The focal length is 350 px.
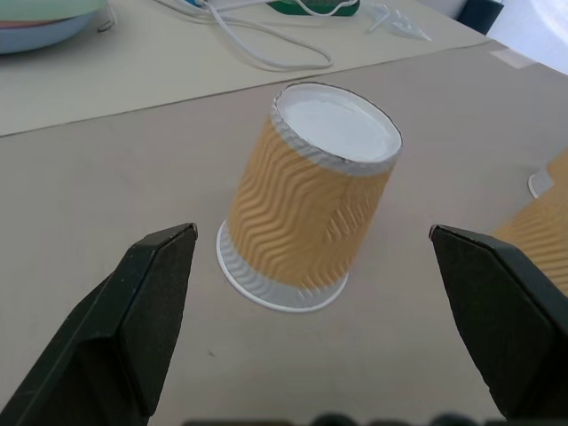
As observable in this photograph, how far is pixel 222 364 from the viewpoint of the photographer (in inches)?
5.57

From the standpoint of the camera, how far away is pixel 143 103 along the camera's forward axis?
0.823 ft

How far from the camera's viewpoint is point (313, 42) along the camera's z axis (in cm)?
42.3

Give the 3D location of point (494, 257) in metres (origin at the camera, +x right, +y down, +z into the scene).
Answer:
(0.046, 0.009, 0.075)

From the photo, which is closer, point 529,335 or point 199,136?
point 529,335

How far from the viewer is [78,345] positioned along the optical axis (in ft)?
0.184

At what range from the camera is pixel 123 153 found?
212mm

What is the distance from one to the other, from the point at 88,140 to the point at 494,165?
33.6 cm

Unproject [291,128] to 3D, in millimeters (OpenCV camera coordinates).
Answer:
(3, -30, 122)

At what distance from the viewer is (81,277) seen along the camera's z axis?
0.152m

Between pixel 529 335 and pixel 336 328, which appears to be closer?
pixel 529 335

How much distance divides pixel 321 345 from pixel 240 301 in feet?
0.140

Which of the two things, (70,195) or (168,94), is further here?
(168,94)

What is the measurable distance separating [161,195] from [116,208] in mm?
25

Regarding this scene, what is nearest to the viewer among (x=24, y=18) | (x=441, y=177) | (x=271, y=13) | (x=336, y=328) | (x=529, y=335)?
(x=529, y=335)

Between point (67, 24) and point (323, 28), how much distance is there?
0.323m

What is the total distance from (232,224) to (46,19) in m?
0.210

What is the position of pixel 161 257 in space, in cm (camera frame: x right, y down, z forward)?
(-2.7, 0.9, 7.6)

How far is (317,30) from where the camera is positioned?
1.492 ft

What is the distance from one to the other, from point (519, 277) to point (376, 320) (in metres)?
0.113

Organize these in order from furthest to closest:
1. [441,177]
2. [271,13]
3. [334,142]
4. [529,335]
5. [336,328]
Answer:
[271,13] > [441,177] > [336,328] > [334,142] > [529,335]

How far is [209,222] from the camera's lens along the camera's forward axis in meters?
0.191

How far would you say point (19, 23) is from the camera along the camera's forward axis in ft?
0.737
